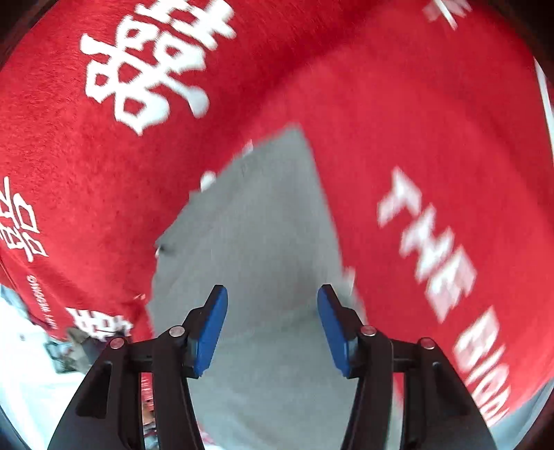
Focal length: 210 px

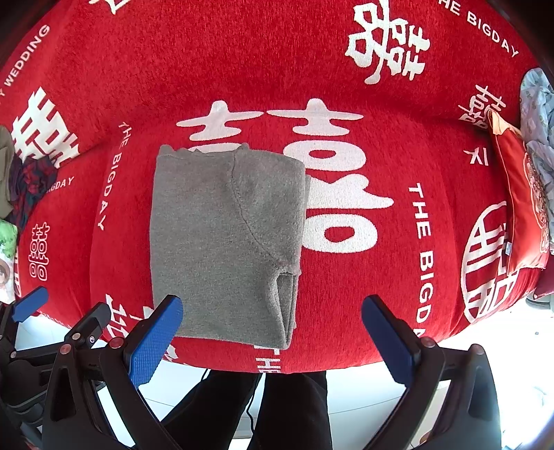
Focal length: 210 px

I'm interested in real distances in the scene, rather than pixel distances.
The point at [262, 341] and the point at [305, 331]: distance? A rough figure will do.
8 cm.

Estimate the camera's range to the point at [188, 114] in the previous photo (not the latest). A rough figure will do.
23 cm.

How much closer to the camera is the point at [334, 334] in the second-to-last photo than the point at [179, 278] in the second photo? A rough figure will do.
18 cm.

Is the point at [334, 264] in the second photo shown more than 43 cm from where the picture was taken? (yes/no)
No.

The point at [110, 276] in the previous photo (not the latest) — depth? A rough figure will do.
40 cm.

